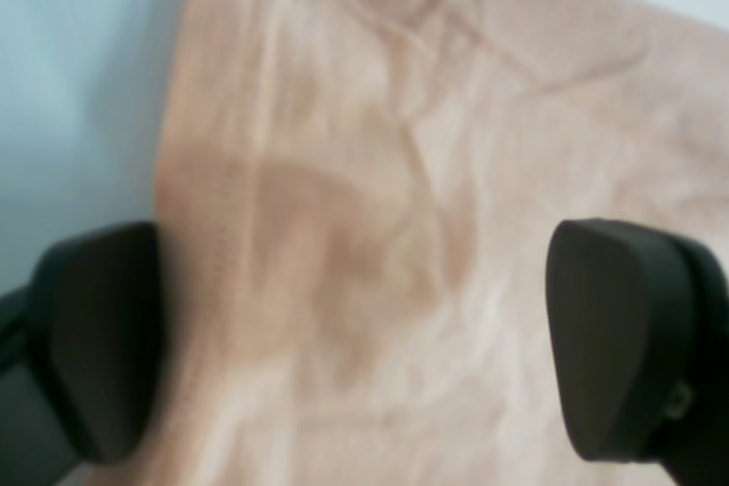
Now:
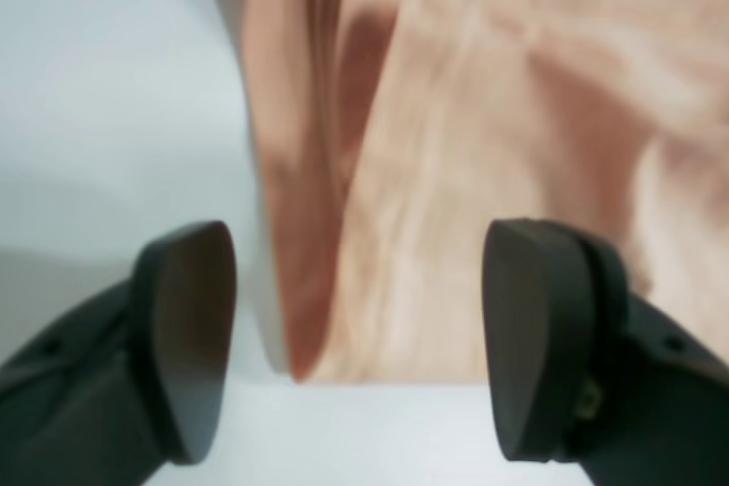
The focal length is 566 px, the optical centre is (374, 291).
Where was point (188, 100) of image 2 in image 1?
[509, 418]
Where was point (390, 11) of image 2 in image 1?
hidden
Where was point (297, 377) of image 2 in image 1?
out of view
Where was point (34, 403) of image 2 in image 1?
on the gripper
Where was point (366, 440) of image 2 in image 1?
out of view
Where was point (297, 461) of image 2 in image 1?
out of view
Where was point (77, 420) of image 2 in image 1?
on the gripper
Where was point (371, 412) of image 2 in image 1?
out of view
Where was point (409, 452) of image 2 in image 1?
out of view
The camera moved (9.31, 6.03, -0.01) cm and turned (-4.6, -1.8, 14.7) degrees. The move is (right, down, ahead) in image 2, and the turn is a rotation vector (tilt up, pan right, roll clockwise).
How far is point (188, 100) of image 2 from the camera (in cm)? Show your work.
Same point in image 1: (509, 418)
Lens distortion: small
Corrected for the turn = (509, 418) rotated by (4.6, 1.8, -14.7) degrees = (548, 332)
Disparity in x = 548 - 188 = 360 px
Pixels from centre = 548 - 374 = 174 px
Depth = (focal length * move right - pixels from centre * move ahead) / disparity = (566 * 9.31 - 174 * (-0.01)) / 360 = (5269.46 - (-1.74)) / 360 = 5271.2 / 360 = 14.6 cm
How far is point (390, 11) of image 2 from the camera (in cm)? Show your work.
Same point in image 1: hidden, so can't triangulate
Estimated depth: about 16.2 cm
